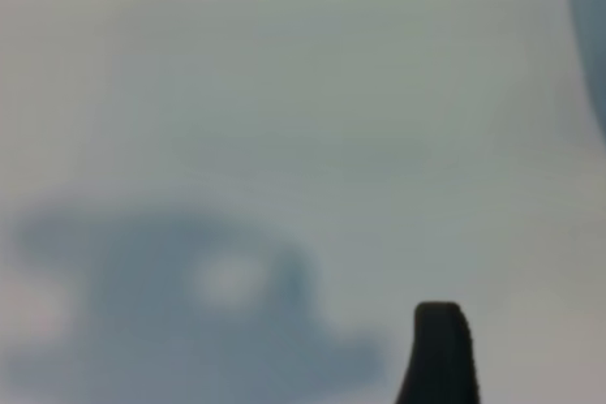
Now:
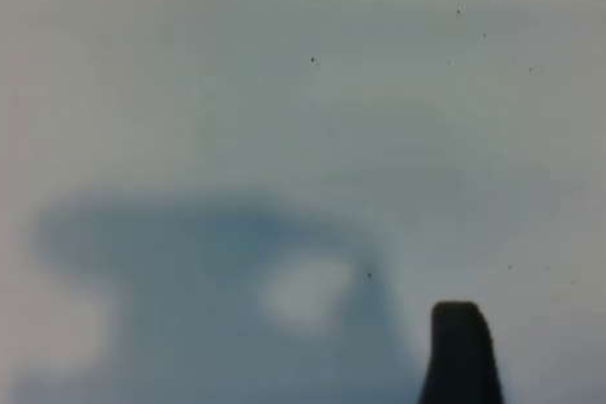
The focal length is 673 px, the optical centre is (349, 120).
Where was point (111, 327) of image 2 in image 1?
out of view
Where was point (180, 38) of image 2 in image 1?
[180, 276]
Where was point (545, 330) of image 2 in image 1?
out of view
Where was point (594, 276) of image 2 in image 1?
out of view
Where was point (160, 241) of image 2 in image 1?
out of view
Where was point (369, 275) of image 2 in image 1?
out of view
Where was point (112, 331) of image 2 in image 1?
out of view
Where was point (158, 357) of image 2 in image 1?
out of view
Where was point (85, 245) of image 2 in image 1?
out of view
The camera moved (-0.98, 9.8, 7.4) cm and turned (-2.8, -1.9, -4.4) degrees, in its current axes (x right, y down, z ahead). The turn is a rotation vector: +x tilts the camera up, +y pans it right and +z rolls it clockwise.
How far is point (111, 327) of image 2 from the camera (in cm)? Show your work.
Match in image 1: out of view, so can't triangulate
Depth by eye ≈ 25.2 cm
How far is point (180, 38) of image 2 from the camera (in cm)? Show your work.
Match in image 1: (180, 276)
Lens distortion: small
Without the rotation = (180, 276) rotated by (2.8, 1.9, 4.4) degrees = (195, 228)
Parallax in y = 228 − 38 = 190 px
Pixels from centre = 228 − 120 = 108 px
Depth = (focal length × move down − pixels from centre × move ahead) ÷ parallax = (673 × 9.8 − 108 × 7.4) ÷ 190 = (6595.4 − 799.2) ÷ 190 = 5796.2 ÷ 190 = 30.5 cm
